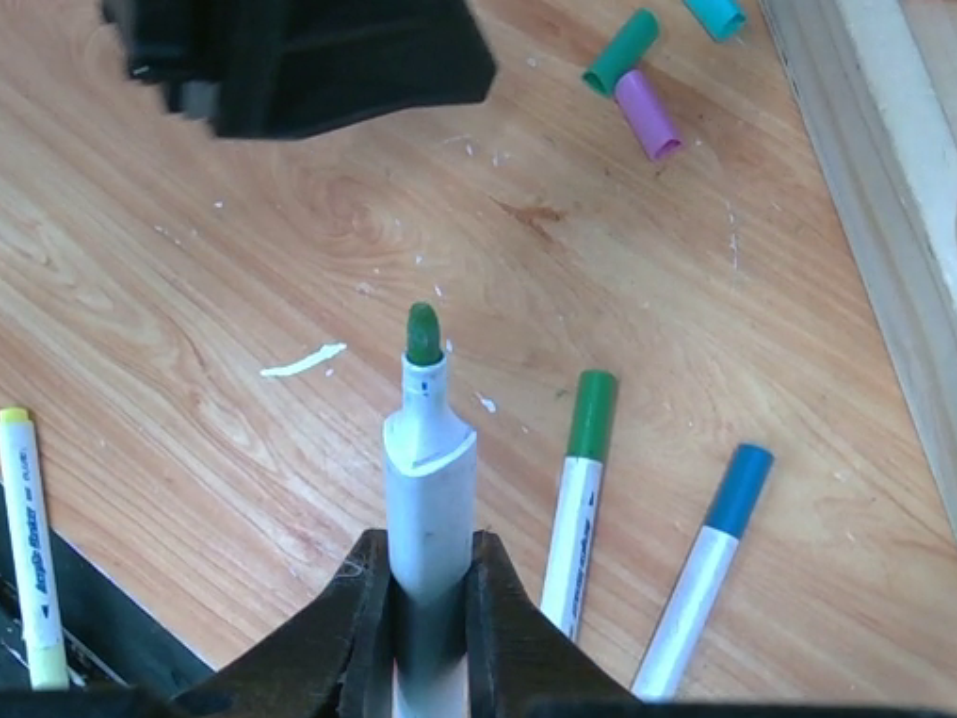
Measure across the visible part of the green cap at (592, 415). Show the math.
Physical span: about 2.9 cm
Endpoints: (586, 456), (600, 372)
Span in pixels = sqrt((600 - 586)^2 + (456 - 372)^2) = 85 px
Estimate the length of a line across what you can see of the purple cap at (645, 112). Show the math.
Physical span: about 3.2 cm
Endpoints: (624, 76), (668, 153)
Span in pixels = sqrt((668 - 624)^2 + (153 - 76)^2) = 89 px
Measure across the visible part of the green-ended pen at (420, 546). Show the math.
Physical span: about 1.2 cm
Endpoints: (389, 546), (471, 546)
Span in pixels = 471 - 389 = 82 px
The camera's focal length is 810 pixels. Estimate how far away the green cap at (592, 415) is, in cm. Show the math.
Distance from the camera = focal length * physical span / span in pixels = 810 * 2.9 / 85 = 27.6 cm
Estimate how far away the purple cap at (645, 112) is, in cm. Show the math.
Distance from the camera = focal length * physical span / span in pixels = 810 * 3.2 / 89 = 29.1 cm
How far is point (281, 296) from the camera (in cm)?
30.6
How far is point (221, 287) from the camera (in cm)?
31.0
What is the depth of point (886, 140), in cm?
22.9
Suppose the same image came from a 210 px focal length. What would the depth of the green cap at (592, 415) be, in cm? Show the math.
Distance from the camera = focal length * physical span / span in pixels = 210 * 2.9 / 85 = 7.2 cm
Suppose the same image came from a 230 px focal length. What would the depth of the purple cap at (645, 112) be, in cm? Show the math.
Distance from the camera = focal length * physical span / span in pixels = 230 * 3.2 / 89 = 8.3 cm
